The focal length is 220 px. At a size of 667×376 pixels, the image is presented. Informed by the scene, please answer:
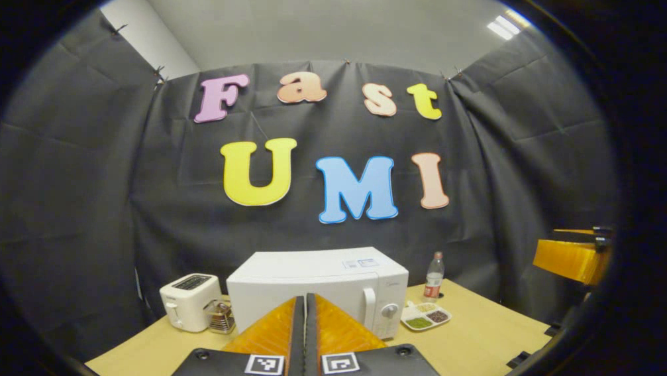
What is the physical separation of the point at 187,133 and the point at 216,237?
0.62 meters

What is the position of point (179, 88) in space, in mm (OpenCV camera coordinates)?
(-875, -709, 885)

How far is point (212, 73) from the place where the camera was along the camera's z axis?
97.8cm

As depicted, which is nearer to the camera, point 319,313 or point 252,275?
point 319,313

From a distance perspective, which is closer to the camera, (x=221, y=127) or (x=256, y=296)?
(x=256, y=296)

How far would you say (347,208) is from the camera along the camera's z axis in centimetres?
91.9

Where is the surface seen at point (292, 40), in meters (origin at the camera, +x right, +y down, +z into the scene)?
(-0.370, -1.942, 1.853)

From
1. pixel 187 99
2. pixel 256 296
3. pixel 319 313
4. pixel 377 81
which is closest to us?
pixel 319 313

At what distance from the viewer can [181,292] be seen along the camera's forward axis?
1.387ft

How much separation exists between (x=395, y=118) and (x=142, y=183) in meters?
1.36

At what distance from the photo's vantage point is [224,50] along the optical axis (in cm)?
181.6

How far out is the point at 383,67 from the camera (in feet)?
3.80

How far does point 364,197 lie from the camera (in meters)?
0.93

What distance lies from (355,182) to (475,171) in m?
0.76

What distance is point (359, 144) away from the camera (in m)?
0.99

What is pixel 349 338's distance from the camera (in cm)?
8.1

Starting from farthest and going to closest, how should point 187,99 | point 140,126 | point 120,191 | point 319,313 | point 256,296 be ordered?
point 187,99
point 140,126
point 120,191
point 256,296
point 319,313

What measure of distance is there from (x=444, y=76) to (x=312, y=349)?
5.945ft

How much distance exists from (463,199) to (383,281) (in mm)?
841

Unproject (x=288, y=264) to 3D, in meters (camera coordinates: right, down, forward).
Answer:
(-0.119, 0.237, 0.536)

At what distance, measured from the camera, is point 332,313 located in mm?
109

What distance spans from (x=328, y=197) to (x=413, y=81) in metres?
1.05

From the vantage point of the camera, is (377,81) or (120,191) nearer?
(120,191)
